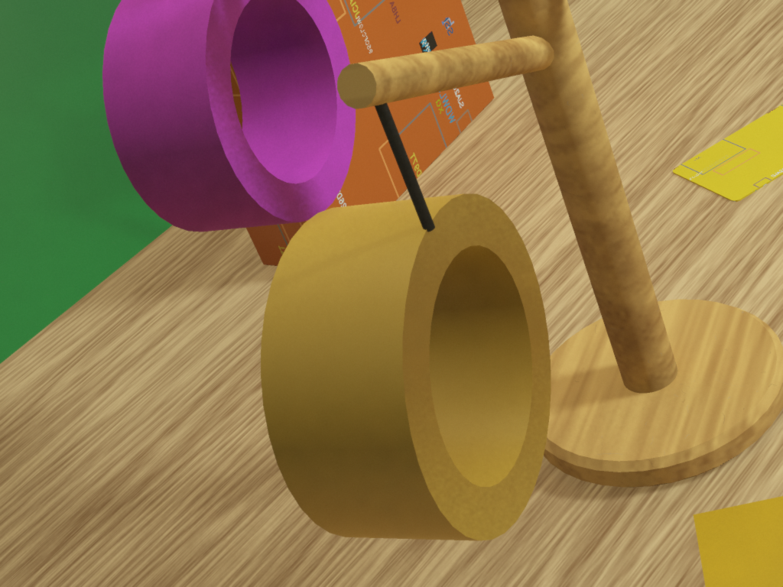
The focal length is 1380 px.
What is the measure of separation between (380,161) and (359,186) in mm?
22

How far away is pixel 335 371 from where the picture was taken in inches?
15.69

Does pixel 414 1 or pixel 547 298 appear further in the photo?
pixel 414 1

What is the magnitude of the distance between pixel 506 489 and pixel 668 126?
1.222 feet

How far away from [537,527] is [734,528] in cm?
10.6

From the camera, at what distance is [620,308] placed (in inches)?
21.21

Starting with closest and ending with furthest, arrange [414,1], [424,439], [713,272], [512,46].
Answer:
[424,439], [512,46], [713,272], [414,1]

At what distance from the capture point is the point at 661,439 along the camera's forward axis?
0.535m

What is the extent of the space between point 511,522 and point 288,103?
22.7 cm

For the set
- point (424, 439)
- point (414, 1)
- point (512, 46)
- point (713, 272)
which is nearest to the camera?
point (424, 439)

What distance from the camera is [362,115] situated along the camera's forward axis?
77.1cm

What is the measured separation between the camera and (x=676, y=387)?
21.96 inches

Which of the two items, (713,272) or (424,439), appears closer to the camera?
(424,439)

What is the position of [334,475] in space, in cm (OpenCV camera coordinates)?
(-1.7, 5.4, 40.9)

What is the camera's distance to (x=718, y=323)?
582 millimetres

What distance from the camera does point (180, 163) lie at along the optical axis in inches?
20.33

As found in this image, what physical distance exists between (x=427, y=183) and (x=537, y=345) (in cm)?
34.4

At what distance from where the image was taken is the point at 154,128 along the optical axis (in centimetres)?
51.4

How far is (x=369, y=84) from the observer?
0.373 meters

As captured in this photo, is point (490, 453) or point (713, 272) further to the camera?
point (713, 272)

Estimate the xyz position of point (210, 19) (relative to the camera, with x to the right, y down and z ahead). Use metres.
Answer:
(-0.066, -0.100, 0.503)

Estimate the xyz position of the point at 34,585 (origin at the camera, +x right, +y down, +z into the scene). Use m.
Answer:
(-0.160, 0.131, 0.621)

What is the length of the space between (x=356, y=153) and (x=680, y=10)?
0.827 ft
